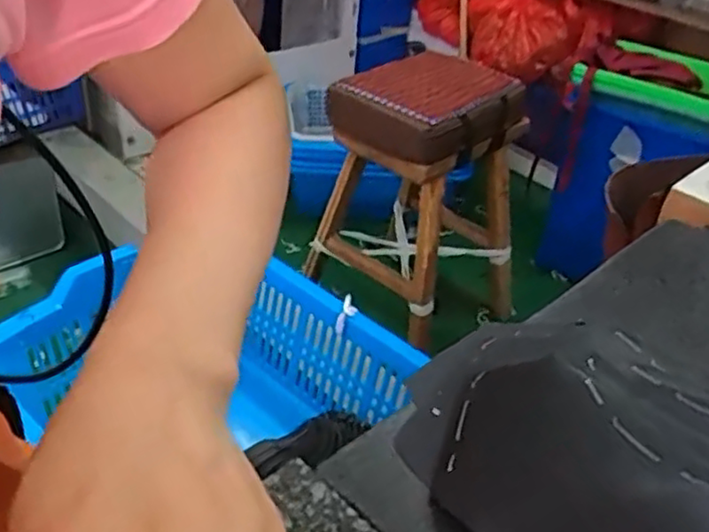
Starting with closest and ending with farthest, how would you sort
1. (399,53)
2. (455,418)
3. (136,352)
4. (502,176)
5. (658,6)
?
(136,352), (455,418), (502,176), (658,6), (399,53)

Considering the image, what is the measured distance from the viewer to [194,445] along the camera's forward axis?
21.6cm

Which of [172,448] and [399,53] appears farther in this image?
[399,53]

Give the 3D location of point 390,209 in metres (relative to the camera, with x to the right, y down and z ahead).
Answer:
(0.088, -0.137, 1.655)

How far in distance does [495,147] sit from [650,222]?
0.819 meters

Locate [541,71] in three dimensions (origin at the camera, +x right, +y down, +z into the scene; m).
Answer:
(0.550, -0.573, 1.986)

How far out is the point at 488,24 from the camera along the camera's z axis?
1.997 m

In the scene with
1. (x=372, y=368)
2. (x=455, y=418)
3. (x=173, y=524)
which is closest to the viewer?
(x=173, y=524)

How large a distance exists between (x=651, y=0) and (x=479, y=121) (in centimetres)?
79.2

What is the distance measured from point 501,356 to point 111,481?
0.178 metres

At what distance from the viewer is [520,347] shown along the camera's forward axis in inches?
12.20

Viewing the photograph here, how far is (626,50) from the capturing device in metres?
1.636

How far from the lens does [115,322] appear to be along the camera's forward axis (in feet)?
0.857

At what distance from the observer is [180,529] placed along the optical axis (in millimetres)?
186

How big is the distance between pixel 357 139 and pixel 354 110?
0.052 meters

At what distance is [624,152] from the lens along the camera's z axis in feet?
4.841

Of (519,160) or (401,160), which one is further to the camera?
(519,160)

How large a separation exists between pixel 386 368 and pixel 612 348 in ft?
1.957

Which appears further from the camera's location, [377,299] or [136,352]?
[377,299]

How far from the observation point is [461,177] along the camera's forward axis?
1.916m

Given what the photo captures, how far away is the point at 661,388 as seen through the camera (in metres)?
0.261

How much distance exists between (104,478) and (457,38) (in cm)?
204.6

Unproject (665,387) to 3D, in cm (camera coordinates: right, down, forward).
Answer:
(12.1, 4.7, 26.1)
